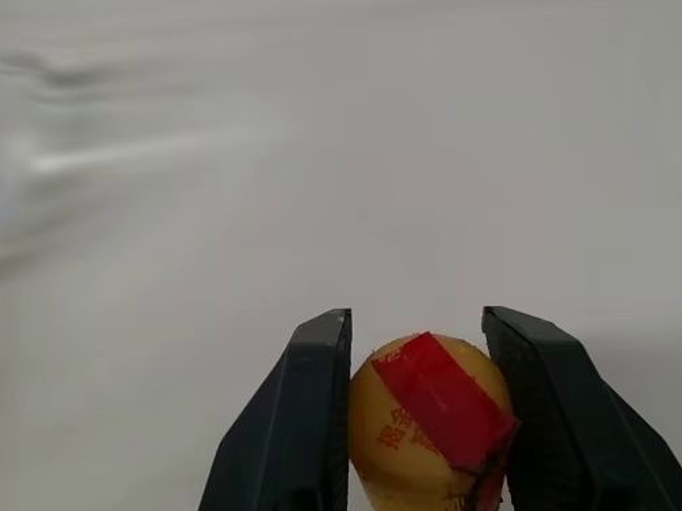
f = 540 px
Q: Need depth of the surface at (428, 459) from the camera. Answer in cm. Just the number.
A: 7.0
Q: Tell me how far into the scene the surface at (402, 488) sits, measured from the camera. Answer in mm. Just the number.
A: 73
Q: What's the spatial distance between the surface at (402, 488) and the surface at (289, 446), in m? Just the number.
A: 0.021
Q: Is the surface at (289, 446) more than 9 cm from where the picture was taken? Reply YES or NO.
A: NO
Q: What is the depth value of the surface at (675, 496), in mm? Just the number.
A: 58
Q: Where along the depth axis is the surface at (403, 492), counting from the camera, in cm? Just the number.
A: 7.3
